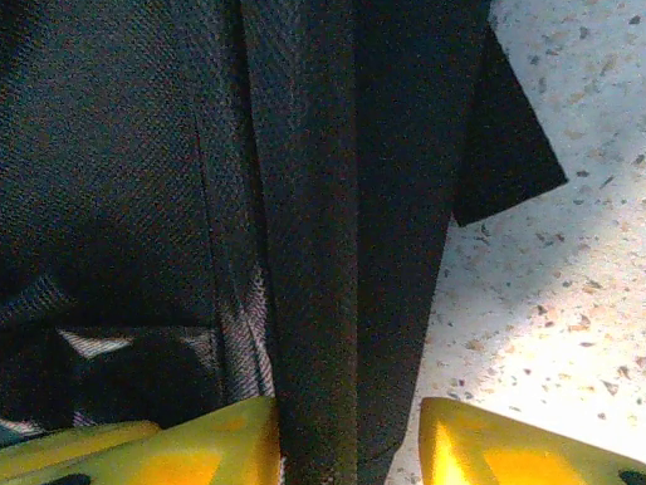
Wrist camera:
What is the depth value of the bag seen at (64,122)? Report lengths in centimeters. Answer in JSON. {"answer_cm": 13.3}
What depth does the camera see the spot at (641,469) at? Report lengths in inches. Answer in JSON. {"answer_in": 2.5}
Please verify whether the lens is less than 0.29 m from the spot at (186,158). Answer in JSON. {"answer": true}
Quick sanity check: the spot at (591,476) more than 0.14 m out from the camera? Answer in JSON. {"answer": false}
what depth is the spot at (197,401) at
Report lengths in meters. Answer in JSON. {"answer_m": 0.143}
